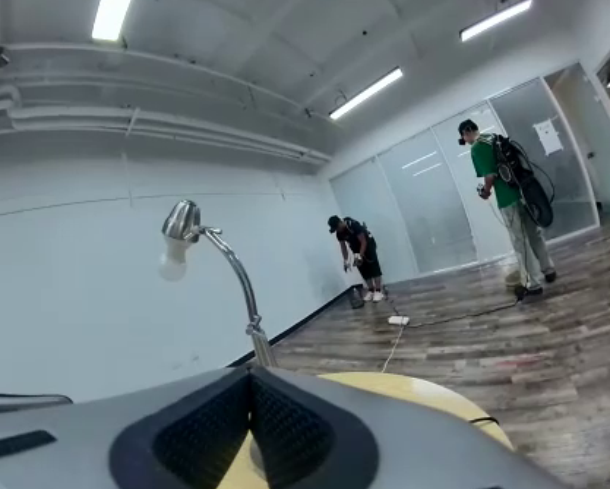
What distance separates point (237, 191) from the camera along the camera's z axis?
3.08 meters

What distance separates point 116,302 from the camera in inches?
58.80

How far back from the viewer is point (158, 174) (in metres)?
2.20

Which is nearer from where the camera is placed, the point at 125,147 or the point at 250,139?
the point at 125,147

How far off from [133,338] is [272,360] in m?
2.06

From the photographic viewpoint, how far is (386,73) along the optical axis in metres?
2.68

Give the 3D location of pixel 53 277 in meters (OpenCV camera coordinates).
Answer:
(-2.123, 0.258, 1.101)

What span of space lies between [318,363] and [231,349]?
101.7cm

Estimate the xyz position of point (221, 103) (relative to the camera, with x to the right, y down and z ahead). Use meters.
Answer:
(-1.242, -2.352, 3.113)

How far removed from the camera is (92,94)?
1.56m

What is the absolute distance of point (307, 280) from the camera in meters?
3.66

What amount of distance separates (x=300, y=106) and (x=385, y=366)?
3.34 m

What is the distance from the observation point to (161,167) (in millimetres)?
2253

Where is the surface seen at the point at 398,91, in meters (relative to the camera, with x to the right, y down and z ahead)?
(1.827, -2.756, 3.660)

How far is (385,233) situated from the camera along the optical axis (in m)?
4.31

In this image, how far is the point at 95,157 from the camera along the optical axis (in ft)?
5.39

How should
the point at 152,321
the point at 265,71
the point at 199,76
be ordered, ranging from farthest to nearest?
the point at 265,71, the point at 199,76, the point at 152,321

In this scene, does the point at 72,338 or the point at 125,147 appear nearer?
the point at 72,338

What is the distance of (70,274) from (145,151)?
170.3cm

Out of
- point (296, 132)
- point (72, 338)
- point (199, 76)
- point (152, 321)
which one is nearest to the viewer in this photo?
point (72, 338)

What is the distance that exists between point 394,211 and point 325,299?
6.741ft

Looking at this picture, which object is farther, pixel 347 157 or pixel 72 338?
pixel 347 157

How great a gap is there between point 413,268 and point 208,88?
4538 millimetres
